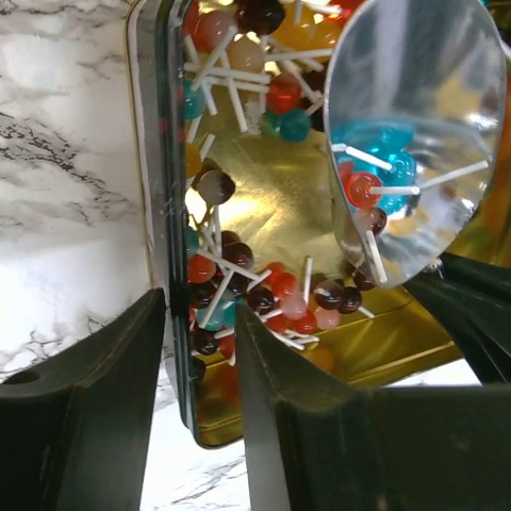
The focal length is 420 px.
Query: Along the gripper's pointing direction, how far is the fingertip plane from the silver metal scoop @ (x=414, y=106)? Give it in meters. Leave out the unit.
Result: 0.046
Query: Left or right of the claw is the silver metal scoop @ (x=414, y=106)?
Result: right
